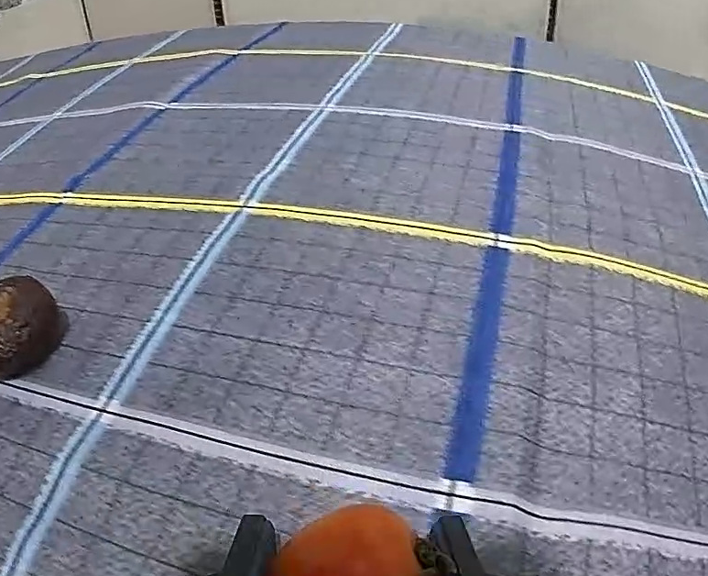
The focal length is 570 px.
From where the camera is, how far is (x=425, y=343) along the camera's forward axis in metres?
0.169

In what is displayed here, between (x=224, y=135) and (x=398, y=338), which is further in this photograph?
(x=224, y=135)

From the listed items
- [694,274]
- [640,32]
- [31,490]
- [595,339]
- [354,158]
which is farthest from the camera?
[640,32]

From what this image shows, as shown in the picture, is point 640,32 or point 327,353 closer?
point 327,353

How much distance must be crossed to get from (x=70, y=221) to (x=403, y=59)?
252 millimetres

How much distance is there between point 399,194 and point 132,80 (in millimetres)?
276

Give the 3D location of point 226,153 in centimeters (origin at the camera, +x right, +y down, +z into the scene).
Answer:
(-6.3, -6.9, 27.4)

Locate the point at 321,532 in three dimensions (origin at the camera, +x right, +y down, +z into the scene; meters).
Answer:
(-0.006, 0.044, 0.095)

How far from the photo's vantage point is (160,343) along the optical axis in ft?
0.572

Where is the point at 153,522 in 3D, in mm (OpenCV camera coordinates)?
(-51, 57, 126)

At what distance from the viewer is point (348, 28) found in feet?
1.476

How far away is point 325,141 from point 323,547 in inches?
8.66

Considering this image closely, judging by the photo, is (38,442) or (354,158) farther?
(354,158)

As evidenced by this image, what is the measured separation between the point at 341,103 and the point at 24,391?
0.230 m

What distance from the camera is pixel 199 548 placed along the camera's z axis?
121 millimetres

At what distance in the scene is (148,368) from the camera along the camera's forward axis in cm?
16.6

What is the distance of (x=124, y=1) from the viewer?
941mm

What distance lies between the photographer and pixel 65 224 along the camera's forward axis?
236 millimetres

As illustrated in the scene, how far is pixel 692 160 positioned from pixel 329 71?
23.4 centimetres

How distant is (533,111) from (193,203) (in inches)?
7.74

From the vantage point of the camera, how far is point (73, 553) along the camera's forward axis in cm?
11.9

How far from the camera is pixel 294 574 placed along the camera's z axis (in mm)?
90

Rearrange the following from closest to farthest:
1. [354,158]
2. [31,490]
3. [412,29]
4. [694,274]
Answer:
1. [31,490]
2. [694,274]
3. [354,158]
4. [412,29]
